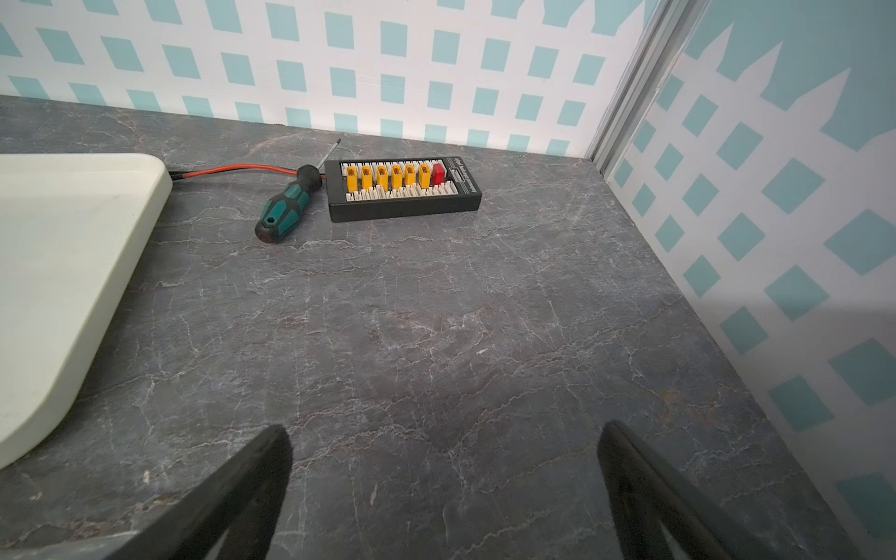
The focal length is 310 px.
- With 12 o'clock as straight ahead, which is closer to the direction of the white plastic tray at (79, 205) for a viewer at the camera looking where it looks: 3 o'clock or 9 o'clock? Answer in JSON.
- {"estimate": "9 o'clock"}
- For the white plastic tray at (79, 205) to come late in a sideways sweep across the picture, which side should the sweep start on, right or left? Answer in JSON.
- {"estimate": "right"}
